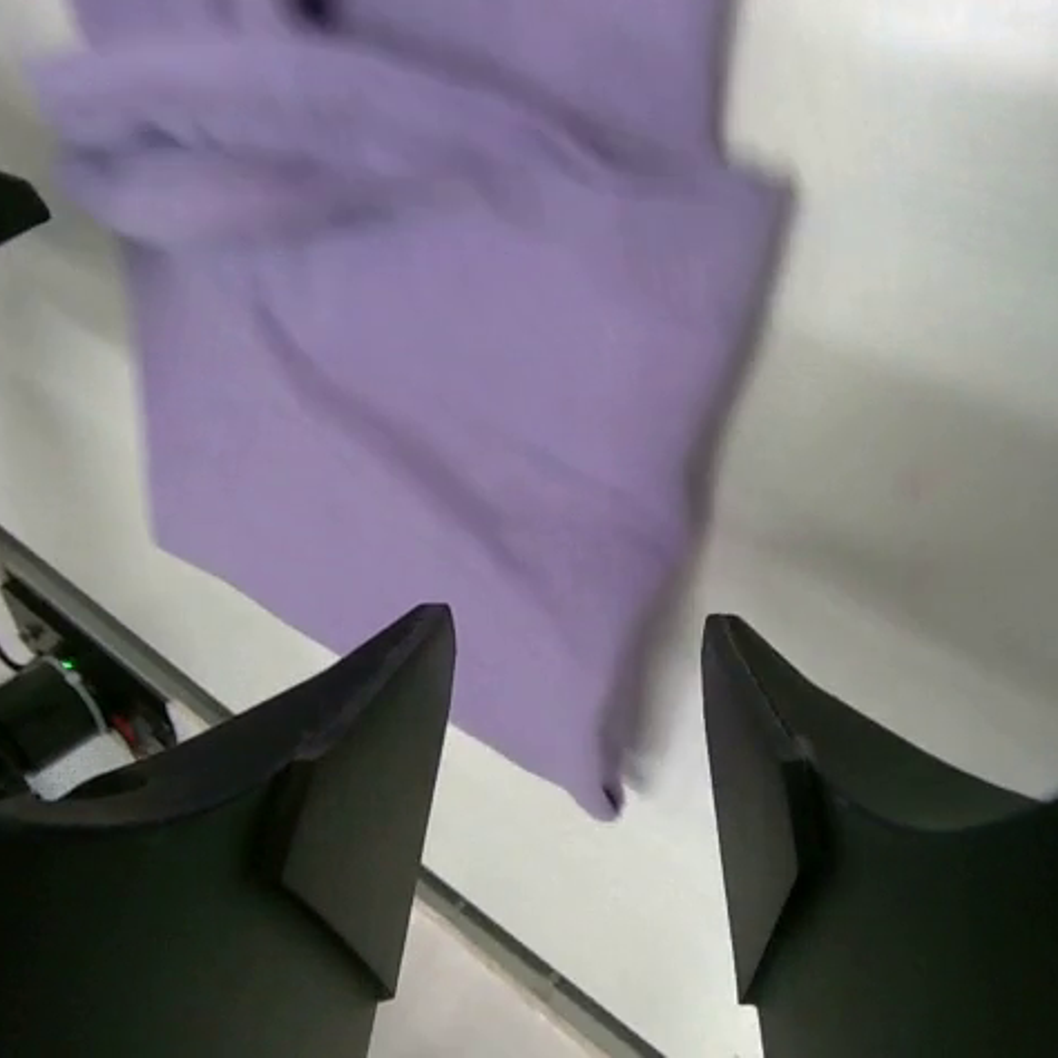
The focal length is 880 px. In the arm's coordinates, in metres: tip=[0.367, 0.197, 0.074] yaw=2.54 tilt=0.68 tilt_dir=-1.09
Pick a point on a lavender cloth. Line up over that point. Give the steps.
Lavender cloth: at (449, 248)
Where the gripper would land: (757, 477)
Gap right in the image ~ -0.088 m
Gap up in the image ~ 0.036 m
Image right, in the arm's axes = (cos(yaw), sin(yaw)) = (cos(2.54), sin(2.54)) = (-0.824, 0.566)
Image up, in the arm's axes = (-sin(yaw), cos(yaw)) = (-0.566, -0.824)
Move = gap right * image right + gap up * image up = -0.088 * (-0.824, 0.566) + 0.036 * (-0.566, -0.824) = (0.052, -0.079) m
New position = tip + move = (0.367, 0.197) + (0.052, -0.079) = (0.419, 0.118) m
Length of the move = sqrt(0.052**2 + (-0.079)**2) = 0.095 m
Already lined up (within 0.02 m)? 0.095 >= 0.02, so no
